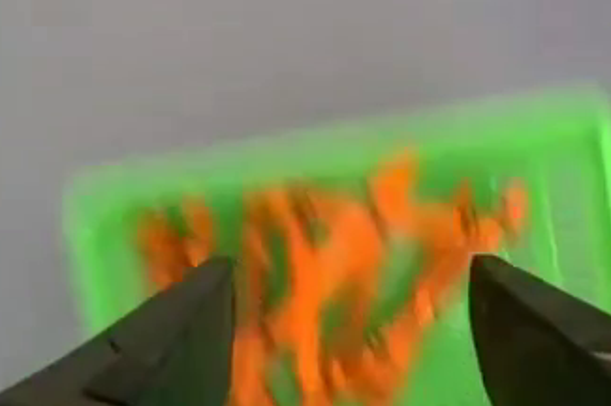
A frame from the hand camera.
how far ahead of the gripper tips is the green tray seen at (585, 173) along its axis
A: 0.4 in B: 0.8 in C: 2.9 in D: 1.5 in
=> C
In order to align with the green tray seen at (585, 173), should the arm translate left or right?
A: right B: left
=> A
